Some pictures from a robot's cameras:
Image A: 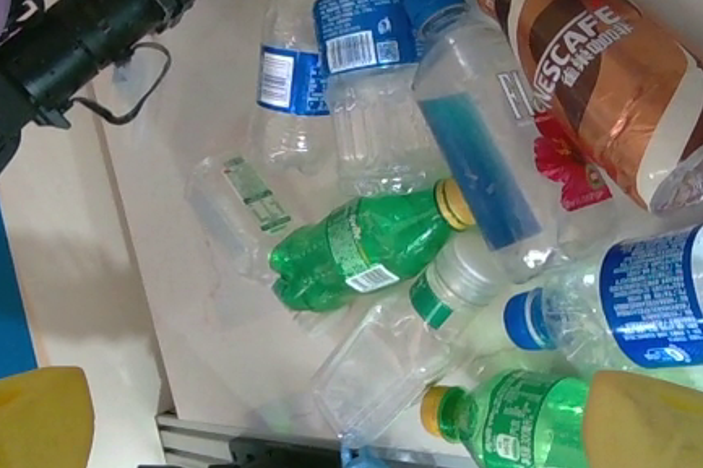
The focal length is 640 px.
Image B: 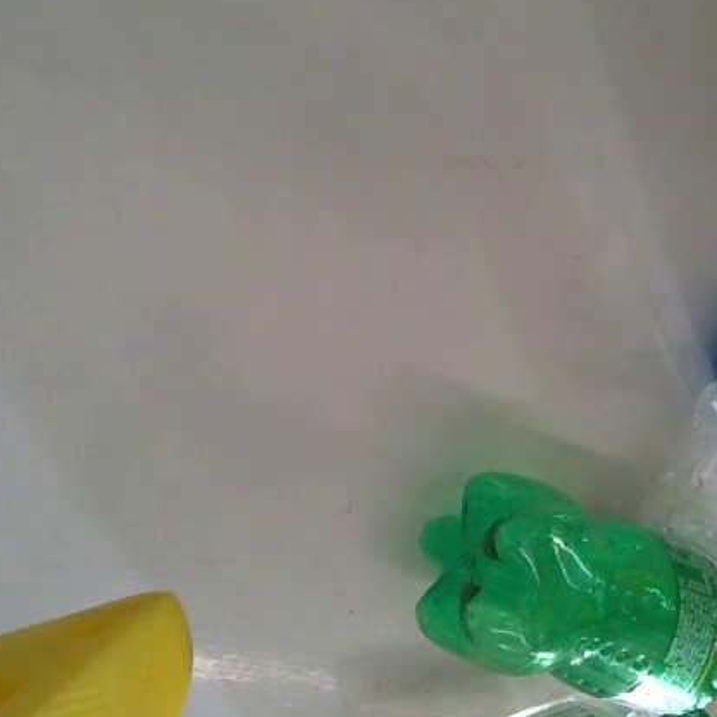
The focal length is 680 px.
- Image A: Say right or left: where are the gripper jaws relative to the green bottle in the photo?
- left
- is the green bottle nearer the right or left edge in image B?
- right
